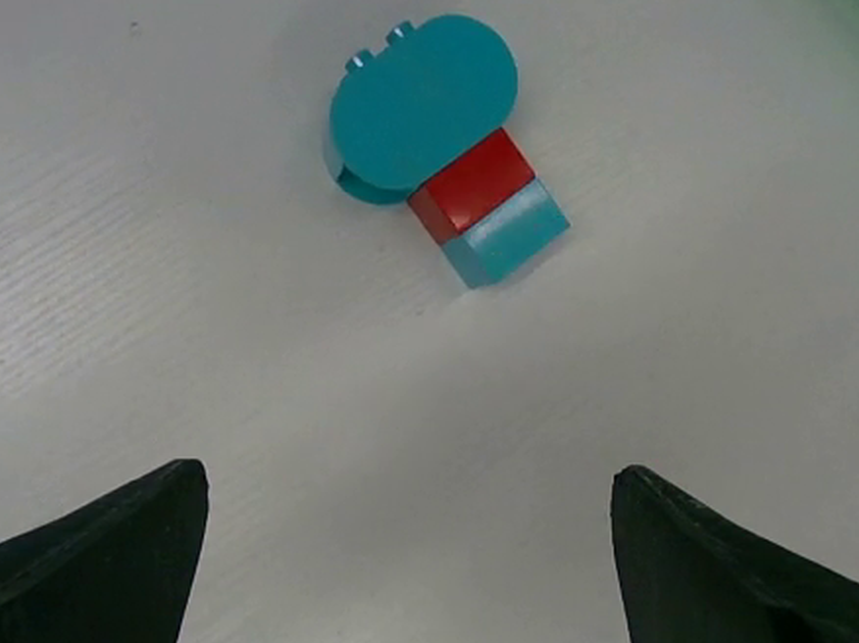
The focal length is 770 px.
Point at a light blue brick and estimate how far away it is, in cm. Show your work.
Location: (505, 234)
Endpoints: (457, 273), (556, 203)
Apparent size = sqrt((556 - 457)^2 + (273 - 203)^2) = 121 px
Real size: about 4.0 cm
Distance from the camera = focal length * real size / apparent size = 770 * 4.0 / 121 = 25.5 cm
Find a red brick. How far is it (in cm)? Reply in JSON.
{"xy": [469, 181], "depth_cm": 23.6}
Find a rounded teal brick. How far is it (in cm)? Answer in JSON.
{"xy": [418, 102], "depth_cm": 23.0}
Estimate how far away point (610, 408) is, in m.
0.284
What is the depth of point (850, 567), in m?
0.311
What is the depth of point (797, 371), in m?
0.299
